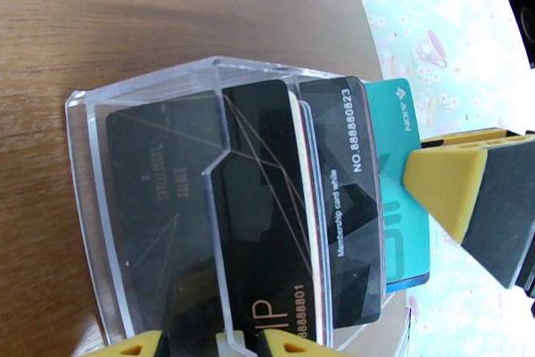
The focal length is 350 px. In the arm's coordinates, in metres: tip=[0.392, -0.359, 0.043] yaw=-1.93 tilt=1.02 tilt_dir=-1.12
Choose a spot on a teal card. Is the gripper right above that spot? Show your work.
Teal card: at (397, 180)
Spot straight below the gripper: (224, 338)
Offset right in the image ≈ 0.068 m
Offset up in the image ≈ 0.050 m
Image right, in the arm's axes = (cos(yaw), sin(yaw)) = (cos(-1.93), sin(-1.93)) = (-0.352, -0.936)
Image up, in the arm's axes = (-sin(yaw), cos(yaw)) = (0.936, -0.352)
Move = offset right * image right + offset up * image up = 0.068 * (-0.352, -0.936) + 0.050 * (0.936, -0.352) = (0.023, -0.081) m
New position = tip + move = (0.392, -0.359) + (0.023, -0.081) = (0.415, -0.440) m
Length of the move = sqrt(0.023^2 + (-0.081)^2) = 0.084 m
Lined up (within 0.02 m)? 0.084 >= 0.02, so no
